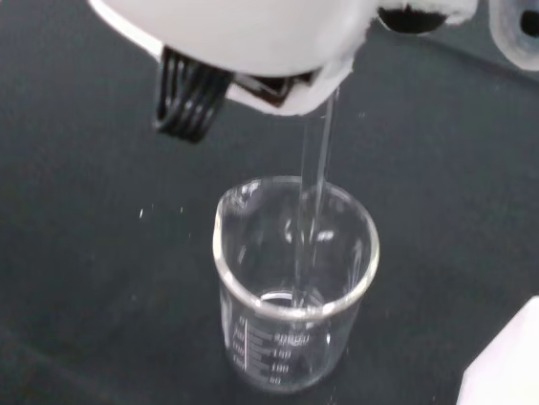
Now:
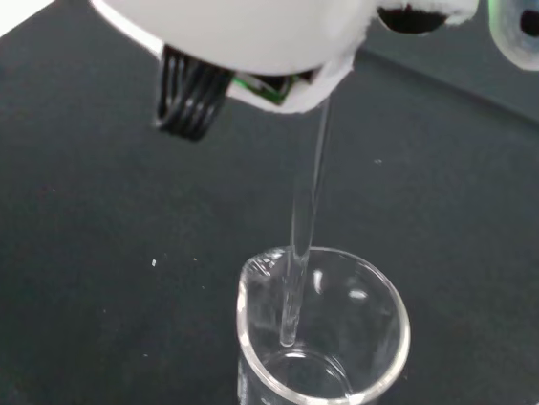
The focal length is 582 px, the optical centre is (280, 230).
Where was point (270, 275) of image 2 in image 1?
[247, 208]
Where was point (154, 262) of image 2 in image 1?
[141, 213]
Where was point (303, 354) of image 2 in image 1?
[286, 294]
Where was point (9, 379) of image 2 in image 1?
[1, 322]
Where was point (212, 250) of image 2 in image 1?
[198, 200]
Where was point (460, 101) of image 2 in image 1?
[443, 55]
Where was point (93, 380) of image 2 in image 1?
[83, 321]
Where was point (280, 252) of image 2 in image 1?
[257, 183]
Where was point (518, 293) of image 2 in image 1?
[499, 233]
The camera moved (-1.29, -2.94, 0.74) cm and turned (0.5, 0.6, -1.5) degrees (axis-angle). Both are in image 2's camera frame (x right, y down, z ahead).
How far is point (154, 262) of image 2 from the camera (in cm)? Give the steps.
In image 1: (141, 213)
Lens distortion: small
Corrected for the turn = (141, 213) rotated by (-0.5, -0.6, 1.5) degrees = (135, 214)
Disparity in y = 214 - 262 = -48 px
Pixels from centre = 214 - 230 = -16 px
Depth = (focal length · move down - pixels from centre · move ahead) / disparity = (582 · (-2.94) - (-16) · 0.74) / (-48) = (-1711.08 - (-11.84)) / (-48) = -1699.24 / (-48) = 35.4 cm
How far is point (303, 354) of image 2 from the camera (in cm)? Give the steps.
In image 1: (286, 294)
Lens distortion: small
Corrected for the turn = (286, 294) rotated by (-0.5, -0.6, 1.5) degrees = (278, 299)
Disparity in y = 299 - 354 = -55 px
Pixels from centre = 299 - 230 = 69 px
Depth = (focal length · move down - pixels from centre · move ahead) / disparity = (582 · (-2.94) - 69 · 0.74) / (-55) = (-1711.08 - 51.06) / (-55) = -1762.14 / (-55) = 32.0 cm
